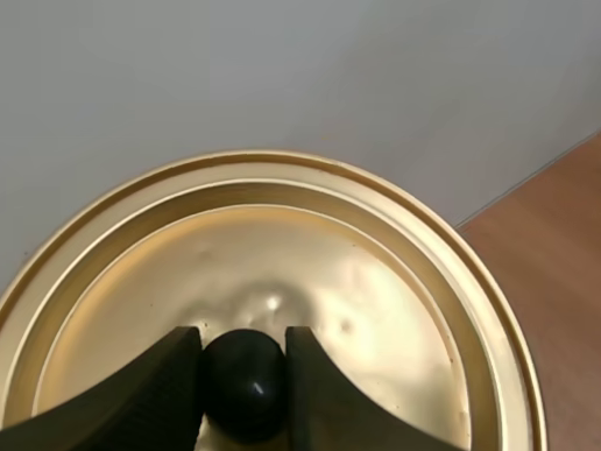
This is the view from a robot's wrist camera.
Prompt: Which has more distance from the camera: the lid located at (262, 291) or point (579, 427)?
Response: point (579, 427)

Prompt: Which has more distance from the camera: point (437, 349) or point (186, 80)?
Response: point (186, 80)

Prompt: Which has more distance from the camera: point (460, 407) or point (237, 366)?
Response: point (460, 407)

